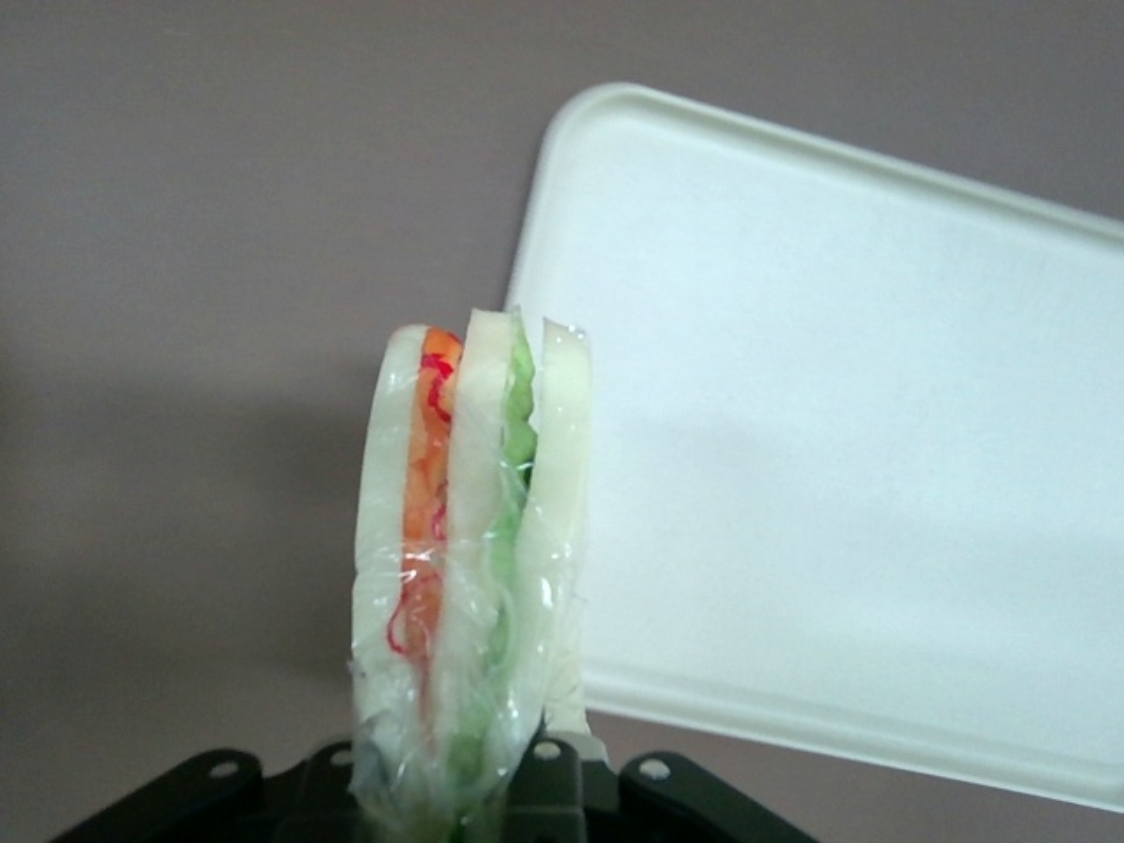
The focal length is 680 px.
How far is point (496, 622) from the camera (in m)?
0.116
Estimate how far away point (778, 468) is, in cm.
31.5
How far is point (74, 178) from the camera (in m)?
0.286
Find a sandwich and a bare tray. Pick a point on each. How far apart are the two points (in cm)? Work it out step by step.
Sandwich: pixel (468, 562), depth ≈ 11.9 cm
Bare tray: pixel (843, 441), depth ≈ 31.7 cm
Gap in the image plane ≈ 14.7 cm
Depth gap = 31.7 - 11.9 = 19.8 cm
Distance = √(gap in the image plane² + depth gap²) = √(14.7² + 19.8²) = 24.7 cm
